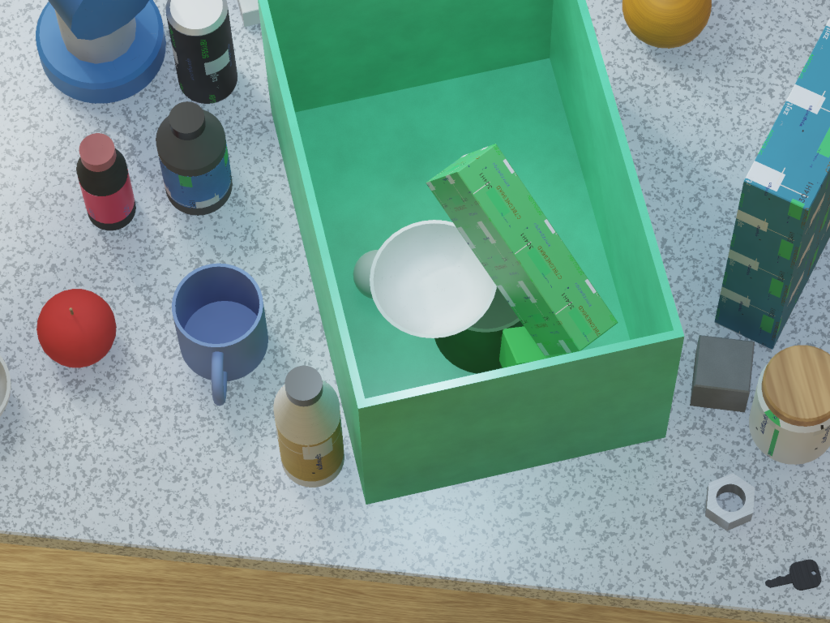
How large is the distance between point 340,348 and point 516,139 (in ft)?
1.179

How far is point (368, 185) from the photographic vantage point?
257.4 centimetres

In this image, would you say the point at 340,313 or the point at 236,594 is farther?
the point at 236,594

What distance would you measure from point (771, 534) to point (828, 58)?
410mm

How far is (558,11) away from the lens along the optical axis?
8.232ft

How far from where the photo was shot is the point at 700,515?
245.3 centimetres

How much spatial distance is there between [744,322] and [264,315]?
1.336 ft

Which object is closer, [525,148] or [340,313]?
[340,313]

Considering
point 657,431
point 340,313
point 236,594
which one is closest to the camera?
point 340,313

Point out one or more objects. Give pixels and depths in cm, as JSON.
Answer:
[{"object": "mug", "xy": [220, 324], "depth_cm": 252.2}, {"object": "bottle", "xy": [309, 428], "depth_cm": 235.2}]

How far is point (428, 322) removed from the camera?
241.7 cm

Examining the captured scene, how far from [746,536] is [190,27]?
63.5 centimetres

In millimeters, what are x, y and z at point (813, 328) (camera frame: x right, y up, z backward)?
(342, -14, -2519)

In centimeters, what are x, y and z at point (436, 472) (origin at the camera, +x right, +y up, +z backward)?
(1.8, -13.3, -242.8)

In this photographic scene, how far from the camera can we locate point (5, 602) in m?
3.181

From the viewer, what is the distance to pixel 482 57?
259.1cm

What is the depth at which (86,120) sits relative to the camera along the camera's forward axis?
102.62 inches

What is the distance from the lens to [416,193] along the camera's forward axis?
2.571 m
